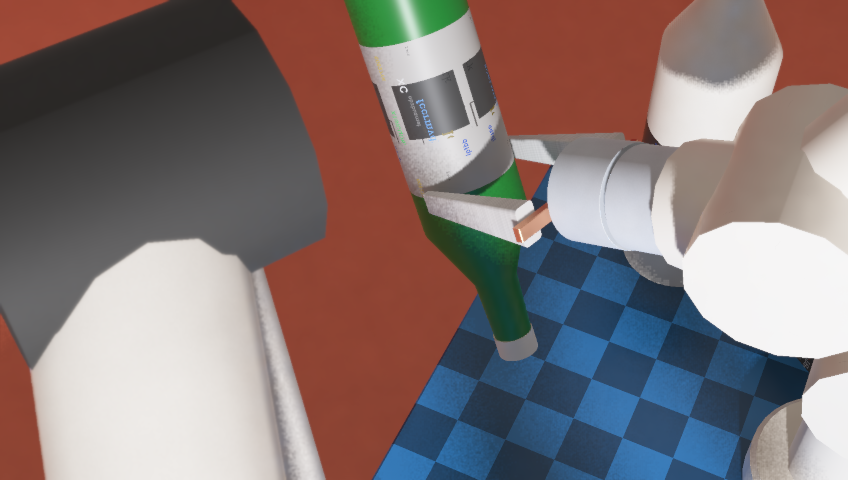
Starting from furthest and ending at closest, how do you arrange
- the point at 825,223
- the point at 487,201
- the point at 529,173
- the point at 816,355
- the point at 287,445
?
1. the point at 529,173
2. the point at 487,201
3. the point at 816,355
4. the point at 825,223
5. the point at 287,445

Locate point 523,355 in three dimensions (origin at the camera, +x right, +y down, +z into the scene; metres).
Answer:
(0.073, 0.085, 0.862)

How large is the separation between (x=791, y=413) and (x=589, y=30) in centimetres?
171.5

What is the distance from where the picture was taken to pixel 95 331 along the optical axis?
11.54 inches

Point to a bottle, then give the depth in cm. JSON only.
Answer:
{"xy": [449, 140], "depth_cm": 76.2}

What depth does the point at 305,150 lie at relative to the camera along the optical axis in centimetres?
31.1

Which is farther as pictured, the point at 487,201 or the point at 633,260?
the point at 633,260

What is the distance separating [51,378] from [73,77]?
0.253ft

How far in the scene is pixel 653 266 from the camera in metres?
1.00

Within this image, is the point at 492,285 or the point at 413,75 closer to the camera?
the point at 413,75

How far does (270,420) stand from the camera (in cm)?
31.7

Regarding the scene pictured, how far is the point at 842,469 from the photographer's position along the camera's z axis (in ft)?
2.61

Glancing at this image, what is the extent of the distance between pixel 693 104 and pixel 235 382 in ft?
2.03

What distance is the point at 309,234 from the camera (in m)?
0.33

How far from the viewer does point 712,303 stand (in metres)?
0.61

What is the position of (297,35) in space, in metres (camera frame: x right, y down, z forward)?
(-0.270, -0.436, 2.496)

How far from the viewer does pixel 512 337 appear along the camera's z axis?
85.5cm

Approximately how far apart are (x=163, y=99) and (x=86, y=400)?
0.08 meters
